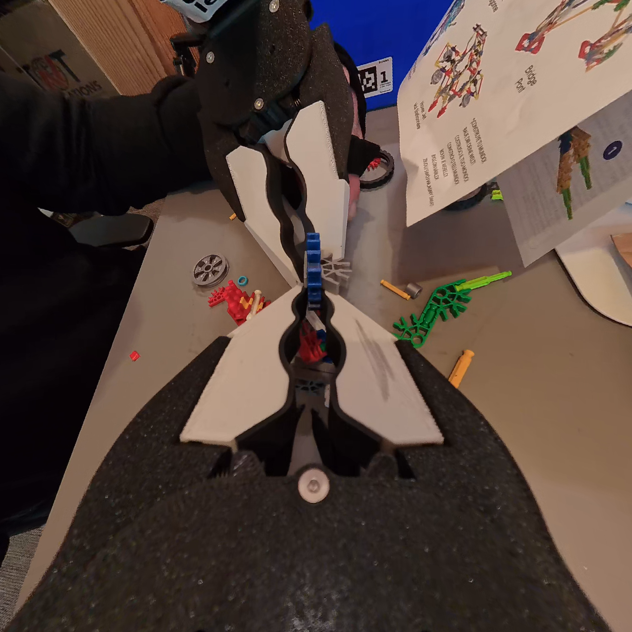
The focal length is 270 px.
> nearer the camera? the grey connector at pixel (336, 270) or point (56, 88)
The grey connector at pixel (336, 270) is closer to the camera.
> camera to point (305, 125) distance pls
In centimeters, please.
Maybe 14.2 cm.
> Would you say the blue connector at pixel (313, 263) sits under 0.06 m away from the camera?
no
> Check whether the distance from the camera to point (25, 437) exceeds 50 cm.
no
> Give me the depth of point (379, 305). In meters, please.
The camera is 0.200 m from point (379, 305).
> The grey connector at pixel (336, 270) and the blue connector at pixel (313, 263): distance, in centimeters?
2.3 cm
